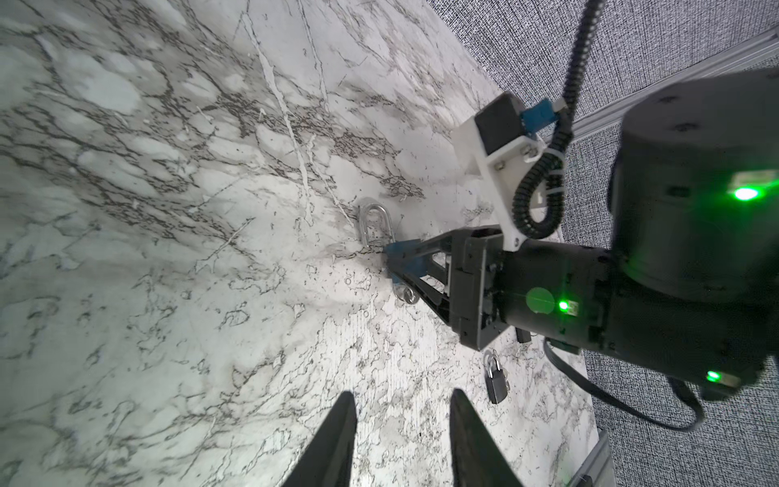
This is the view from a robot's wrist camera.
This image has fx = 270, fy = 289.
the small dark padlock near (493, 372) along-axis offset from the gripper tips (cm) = 18.2
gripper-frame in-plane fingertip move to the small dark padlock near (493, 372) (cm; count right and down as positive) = [12.0, 19.7]
